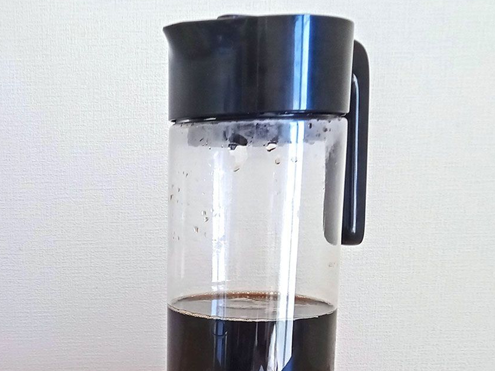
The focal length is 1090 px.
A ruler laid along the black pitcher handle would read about 0.127 metres.
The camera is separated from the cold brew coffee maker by 0.675 metres.
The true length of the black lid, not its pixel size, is 0.103 metres.
